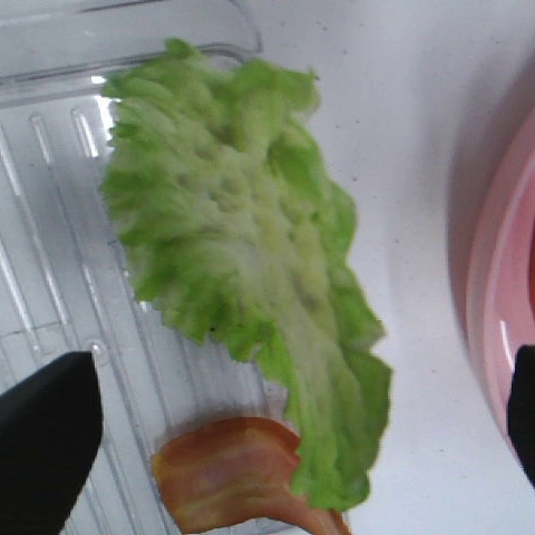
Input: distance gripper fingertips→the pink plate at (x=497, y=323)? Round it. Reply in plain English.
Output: It measures 10 centimetres.
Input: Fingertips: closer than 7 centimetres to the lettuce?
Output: yes
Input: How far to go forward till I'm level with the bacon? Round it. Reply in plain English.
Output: I'd say 5 centimetres.
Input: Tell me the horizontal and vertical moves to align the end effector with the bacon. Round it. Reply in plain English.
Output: That's 2 centimetres to the left and 8 centimetres down.
